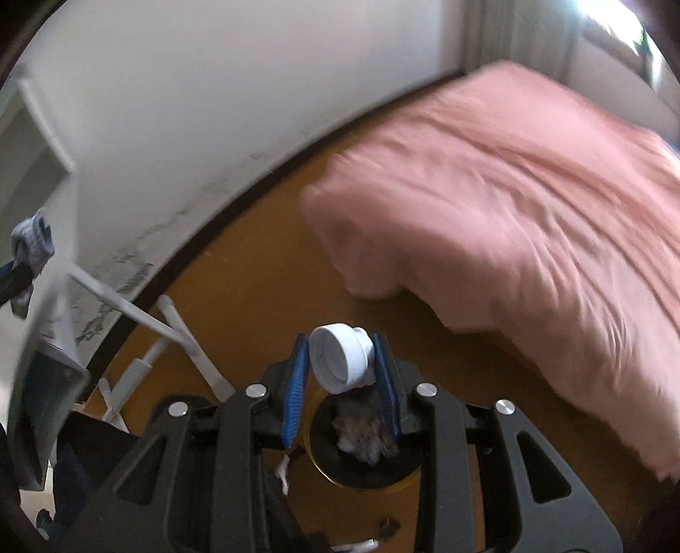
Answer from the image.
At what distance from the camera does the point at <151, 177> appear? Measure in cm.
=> Approximately 63.7 centimetres
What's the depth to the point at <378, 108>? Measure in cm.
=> Approximately 131.5 centimetres
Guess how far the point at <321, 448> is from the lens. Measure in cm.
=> Approximately 46.6 centimetres
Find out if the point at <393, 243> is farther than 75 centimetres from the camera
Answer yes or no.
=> No
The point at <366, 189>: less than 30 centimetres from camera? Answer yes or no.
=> No
